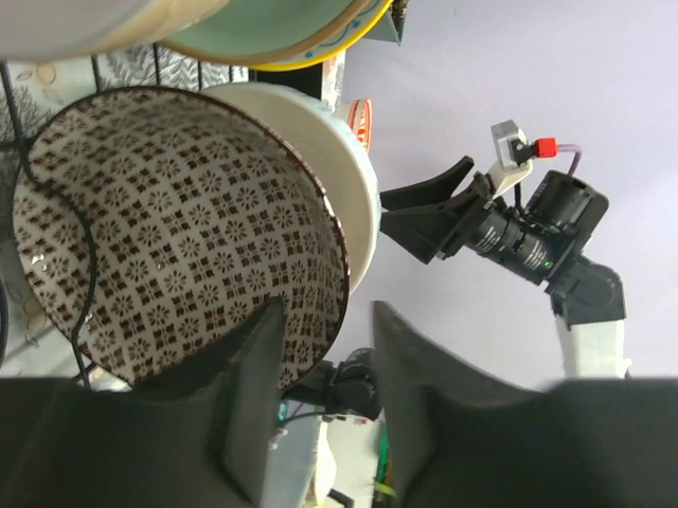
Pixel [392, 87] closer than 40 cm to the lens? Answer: no
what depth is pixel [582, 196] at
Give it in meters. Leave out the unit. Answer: 0.442
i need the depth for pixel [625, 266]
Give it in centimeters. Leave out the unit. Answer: 68.2
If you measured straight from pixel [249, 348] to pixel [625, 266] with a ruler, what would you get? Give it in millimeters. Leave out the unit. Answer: 776
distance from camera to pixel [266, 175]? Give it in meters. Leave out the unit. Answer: 0.150
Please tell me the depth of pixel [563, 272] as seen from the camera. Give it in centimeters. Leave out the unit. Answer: 45.8
